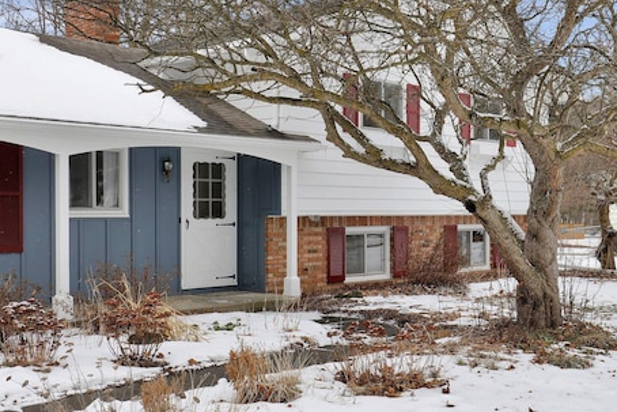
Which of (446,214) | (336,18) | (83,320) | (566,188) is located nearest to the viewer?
(336,18)

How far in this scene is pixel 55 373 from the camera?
6.43 meters

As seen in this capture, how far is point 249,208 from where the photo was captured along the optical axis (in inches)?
459

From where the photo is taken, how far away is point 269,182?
11.5 m

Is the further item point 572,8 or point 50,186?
point 50,186

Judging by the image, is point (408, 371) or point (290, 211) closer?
point (408, 371)

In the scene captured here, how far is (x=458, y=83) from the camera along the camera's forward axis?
7653 millimetres

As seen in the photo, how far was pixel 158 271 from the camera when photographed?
1067cm

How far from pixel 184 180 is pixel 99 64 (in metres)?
2.09

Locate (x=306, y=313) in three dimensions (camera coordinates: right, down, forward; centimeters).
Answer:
(-2, 140, 997)

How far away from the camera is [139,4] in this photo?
7.98m

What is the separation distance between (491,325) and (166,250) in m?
4.77

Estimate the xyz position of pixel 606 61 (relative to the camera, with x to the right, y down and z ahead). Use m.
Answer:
(2.86, -1.38, 7.23)

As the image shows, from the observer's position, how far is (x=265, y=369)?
583 cm

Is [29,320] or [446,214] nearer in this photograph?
[29,320]

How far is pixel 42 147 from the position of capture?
8695mm

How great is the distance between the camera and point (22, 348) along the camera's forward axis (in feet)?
22.4

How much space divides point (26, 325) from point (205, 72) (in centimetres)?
577

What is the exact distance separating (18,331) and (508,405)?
172 inches

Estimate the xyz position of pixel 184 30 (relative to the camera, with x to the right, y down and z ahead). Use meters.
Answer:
(-1.25, -1.77, 7.91)

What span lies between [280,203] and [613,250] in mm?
9269

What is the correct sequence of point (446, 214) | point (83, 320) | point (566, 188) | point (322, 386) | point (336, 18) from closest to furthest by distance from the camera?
1. point (322, 386)
2. point (336, 18)
3. point (83, 320)
4. point (446, 214)
5. point (566, 188)

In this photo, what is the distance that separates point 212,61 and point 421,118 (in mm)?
6412
